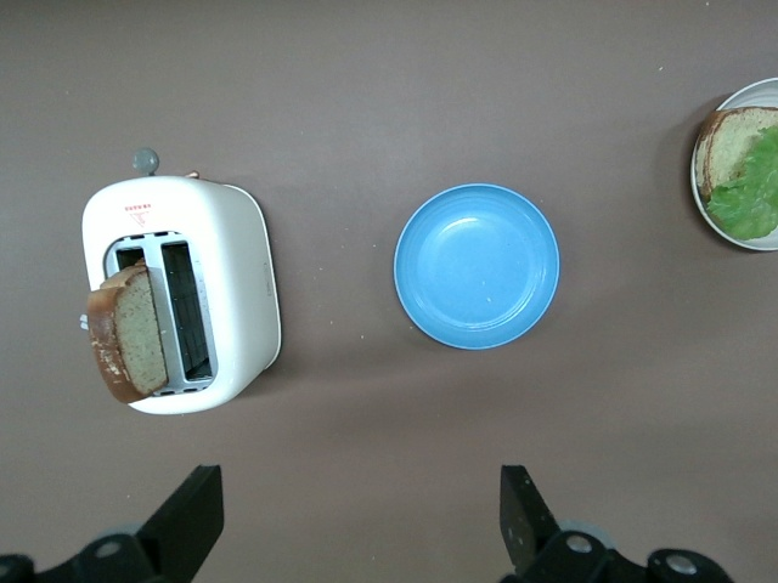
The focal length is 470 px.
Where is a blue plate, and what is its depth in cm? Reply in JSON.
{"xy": [477, 255], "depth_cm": 58.0}
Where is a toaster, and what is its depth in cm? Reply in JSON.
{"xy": [198, 231], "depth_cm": 42.0}
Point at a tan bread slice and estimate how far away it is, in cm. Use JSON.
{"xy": [119, 309], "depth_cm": 37.0}
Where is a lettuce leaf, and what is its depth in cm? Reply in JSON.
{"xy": [744, 203], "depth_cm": 54.3}
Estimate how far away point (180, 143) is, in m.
0.564
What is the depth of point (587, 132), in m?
0.567
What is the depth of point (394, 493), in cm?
62.7
